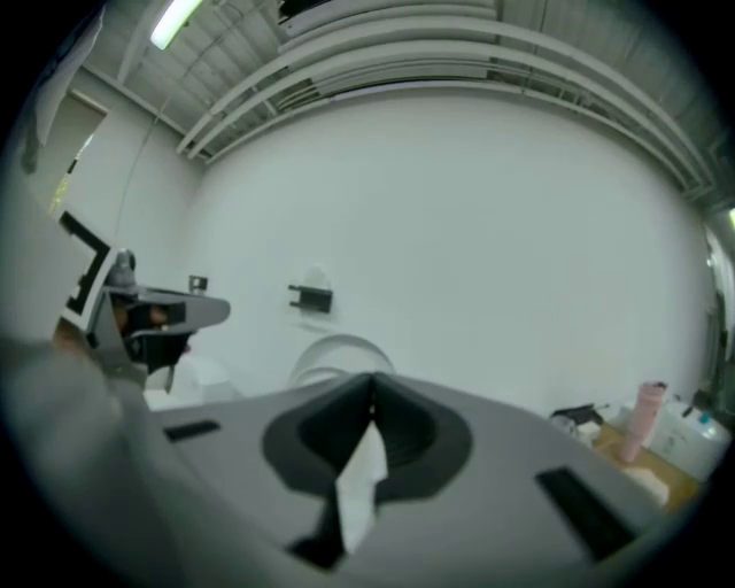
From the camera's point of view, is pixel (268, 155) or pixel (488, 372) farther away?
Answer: pixel (268, 155)
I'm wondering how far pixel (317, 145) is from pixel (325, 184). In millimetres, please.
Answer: approximately 404 mm
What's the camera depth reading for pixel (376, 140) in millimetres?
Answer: approximately 793 mm
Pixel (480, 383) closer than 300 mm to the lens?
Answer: no
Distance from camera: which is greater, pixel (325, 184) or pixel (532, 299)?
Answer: pixel (325, 184)
